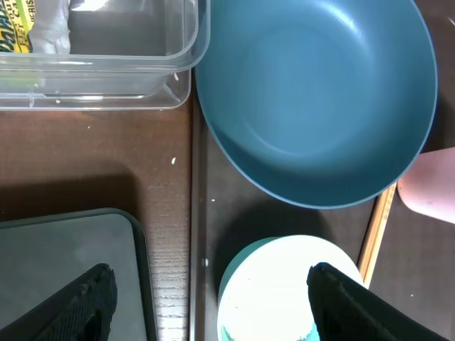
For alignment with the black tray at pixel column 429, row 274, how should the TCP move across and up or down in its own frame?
In the tool frame, pointing the fingers straight at the black tray at pixel column 429, row 274 calls for a shift of 22.5 cm to the right and 15.9 cm down.
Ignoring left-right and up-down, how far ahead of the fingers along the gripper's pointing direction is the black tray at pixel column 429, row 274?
16.3 cm in the pointing direction.
